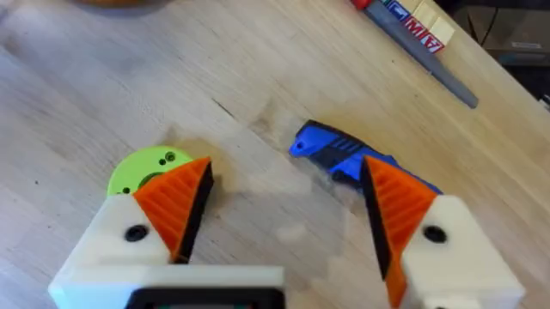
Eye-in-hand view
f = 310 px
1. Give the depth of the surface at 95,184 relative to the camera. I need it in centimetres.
Somewhere near 29.8cm.
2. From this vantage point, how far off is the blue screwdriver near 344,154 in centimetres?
I'd estimate 33.1cm.
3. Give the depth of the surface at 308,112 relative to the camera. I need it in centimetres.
Roughly 36.8cm.
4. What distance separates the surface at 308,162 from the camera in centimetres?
The camera is 35.8cm from the surface at 308,162.
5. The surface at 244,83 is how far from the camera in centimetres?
Close to 35.2cm.
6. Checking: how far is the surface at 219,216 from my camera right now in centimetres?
The depth is 32.3cm.
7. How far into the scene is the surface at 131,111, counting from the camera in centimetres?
31.6cm.
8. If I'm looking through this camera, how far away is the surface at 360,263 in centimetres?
Its depth is about 35.6cm.
